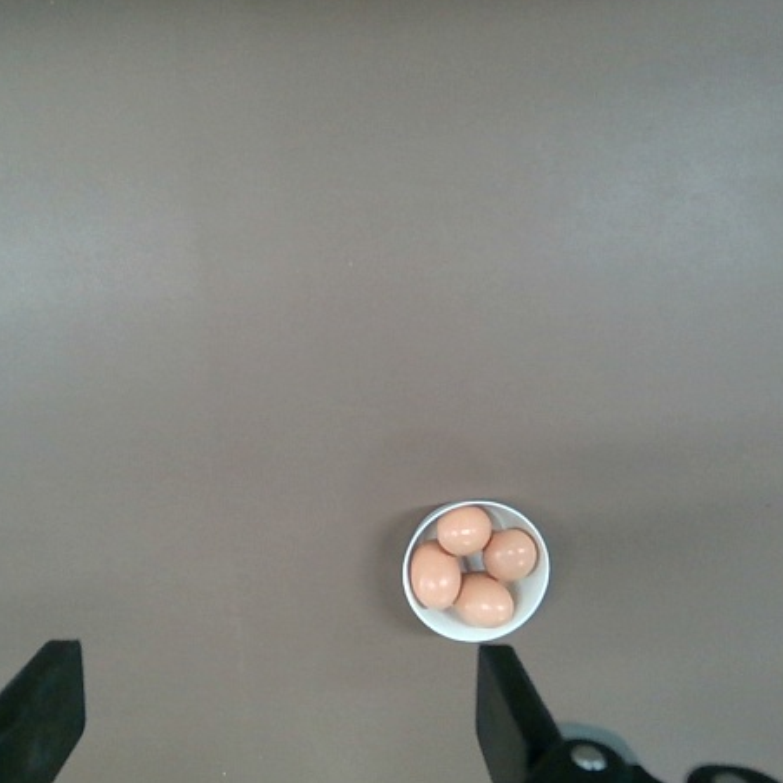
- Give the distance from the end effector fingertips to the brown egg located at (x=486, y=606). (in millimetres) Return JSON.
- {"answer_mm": 393}
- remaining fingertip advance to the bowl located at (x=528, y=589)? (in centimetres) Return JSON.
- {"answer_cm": 36.0}
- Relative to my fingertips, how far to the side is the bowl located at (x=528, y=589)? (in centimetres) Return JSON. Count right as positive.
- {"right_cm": 17.3}
